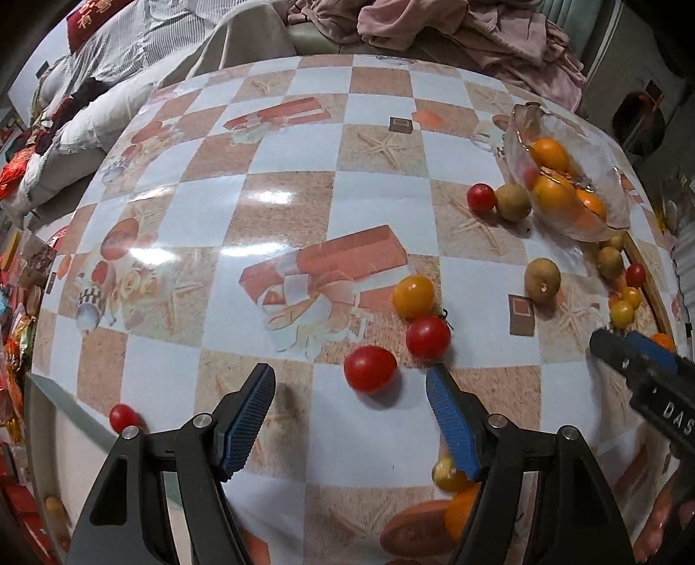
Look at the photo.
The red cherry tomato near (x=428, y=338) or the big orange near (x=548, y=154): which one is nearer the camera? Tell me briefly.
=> the red cherry tomato
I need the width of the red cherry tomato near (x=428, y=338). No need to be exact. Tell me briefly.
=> It measures about 21 mm.
